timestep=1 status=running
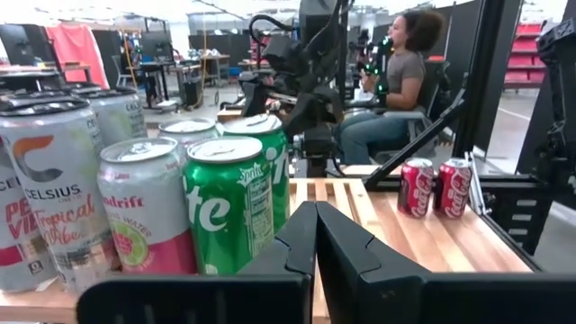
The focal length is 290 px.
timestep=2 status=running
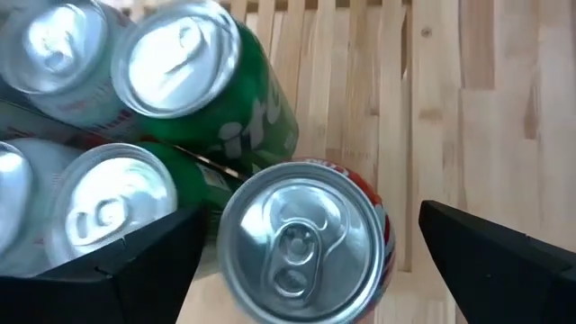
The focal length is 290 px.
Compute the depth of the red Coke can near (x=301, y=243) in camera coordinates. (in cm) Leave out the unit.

9

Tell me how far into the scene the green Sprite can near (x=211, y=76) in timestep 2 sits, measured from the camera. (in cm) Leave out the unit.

11

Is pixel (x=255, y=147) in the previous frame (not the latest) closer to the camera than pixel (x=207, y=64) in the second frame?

No.

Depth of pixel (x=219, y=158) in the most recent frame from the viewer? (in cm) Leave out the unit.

14

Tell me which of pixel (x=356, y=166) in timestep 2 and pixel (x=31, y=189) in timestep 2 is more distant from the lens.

pixel (x=356, y=166) in timestep 2

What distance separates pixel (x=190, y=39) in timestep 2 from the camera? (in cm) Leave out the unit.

11

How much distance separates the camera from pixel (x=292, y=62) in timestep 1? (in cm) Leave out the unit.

41

